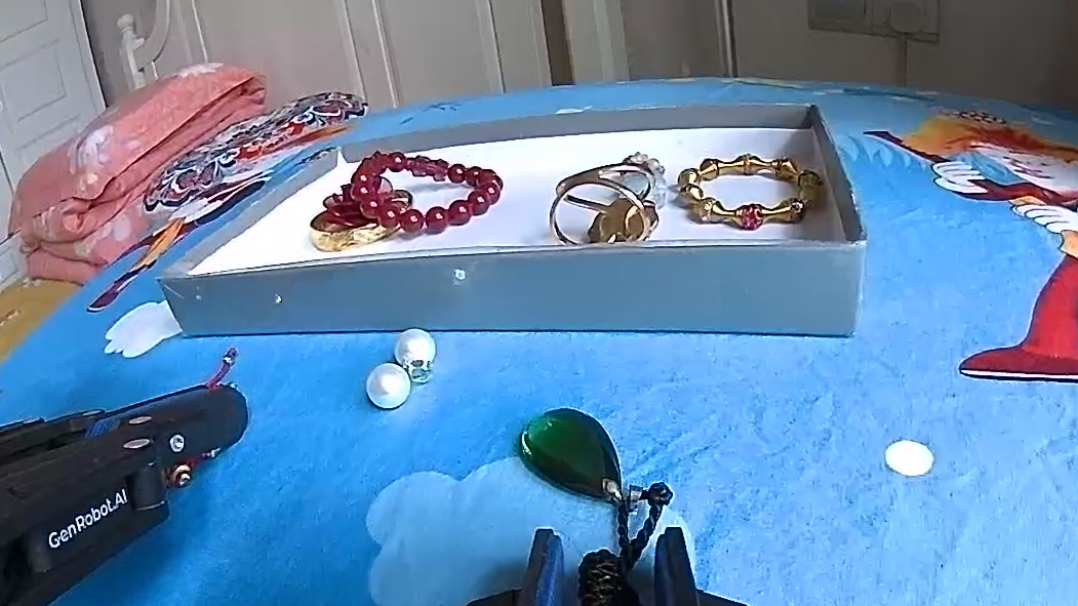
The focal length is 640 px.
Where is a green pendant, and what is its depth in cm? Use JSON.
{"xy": [568, 448], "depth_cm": 15.8}
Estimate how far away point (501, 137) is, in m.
0.336
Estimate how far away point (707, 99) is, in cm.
43.4
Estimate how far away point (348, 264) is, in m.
0.204
